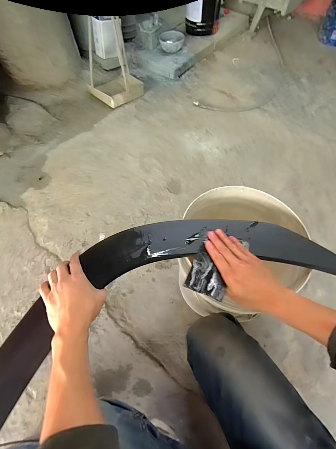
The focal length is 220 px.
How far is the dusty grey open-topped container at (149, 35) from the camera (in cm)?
150.0
